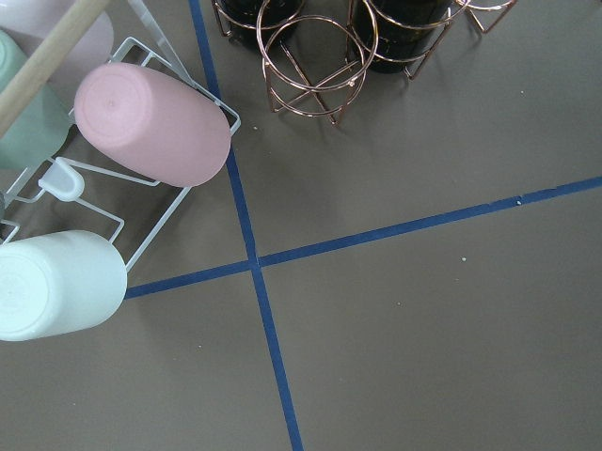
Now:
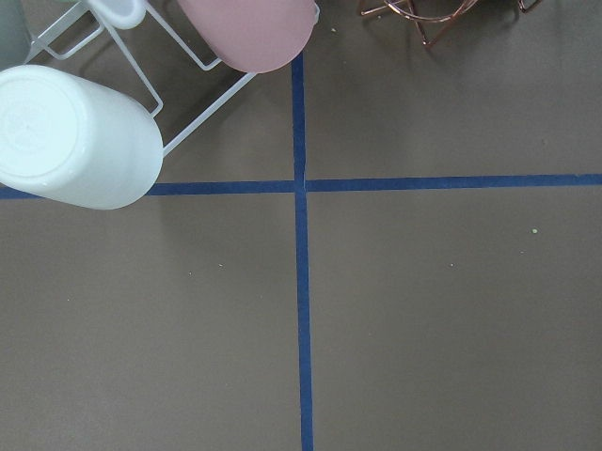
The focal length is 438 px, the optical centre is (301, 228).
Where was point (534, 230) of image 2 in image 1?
[463, 258]
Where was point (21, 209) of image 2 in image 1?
hidden
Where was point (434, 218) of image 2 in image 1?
[374, 266]
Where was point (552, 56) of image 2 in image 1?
[444, 110]
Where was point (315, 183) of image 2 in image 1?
[267, 258]
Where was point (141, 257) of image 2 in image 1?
[130, 354]
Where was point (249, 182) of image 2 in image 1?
[210, 269]
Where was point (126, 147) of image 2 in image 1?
[92, 282]
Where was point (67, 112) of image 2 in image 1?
[38, 272]
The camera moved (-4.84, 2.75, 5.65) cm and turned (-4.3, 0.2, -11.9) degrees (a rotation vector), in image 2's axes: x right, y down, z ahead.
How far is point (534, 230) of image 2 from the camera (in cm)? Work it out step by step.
Match in image 1: (463, 258)
Lens distortion: small
Corrected for the turn = (463, 258) rotated by (4.3, -0.2, 11.9) degrees = (454, 258)
Shift in x = 454 - 534 = -80 px
Pixels from centre = 454 - 301 = 153 px
Depth = (focal length * move right - pixels from centre * move ahead) / shift = (438 * (-4.84) - 153 * 5.65) / (-80) = (-2119.92 - 864.45) / (-80) = -2984.37 / (-80) = 37.3 cm
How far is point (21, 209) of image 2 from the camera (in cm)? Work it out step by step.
Match in image 1: hidden, so can't triangulate
Depth: about 36.0 cm
